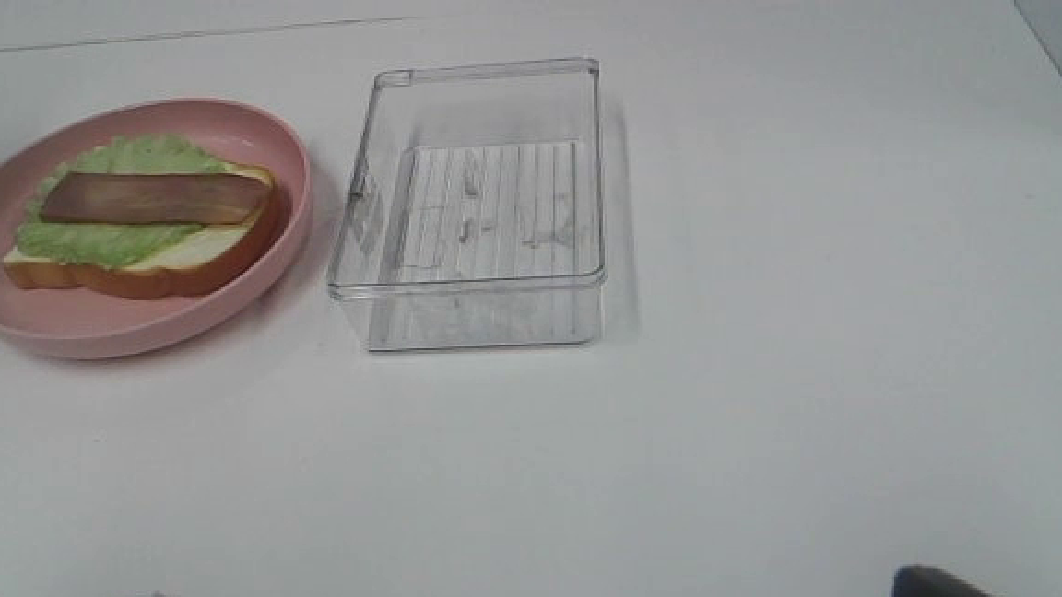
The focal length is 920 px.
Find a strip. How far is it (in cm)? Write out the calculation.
Pixel: (222, 198)
Edges: (47, 199), (262, 199)
Size in pixels = 262 − 47 = 215 px
True size ≈ 12.0 cm
Distance = focal length × true size / size in pixels = 920 × 12.0 / 215 = 51.3 cm
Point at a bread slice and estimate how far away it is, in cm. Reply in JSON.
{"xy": [211, 257], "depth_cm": 48.7}
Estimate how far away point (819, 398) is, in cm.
42.0
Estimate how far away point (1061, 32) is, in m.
0.572
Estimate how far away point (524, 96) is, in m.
0.557
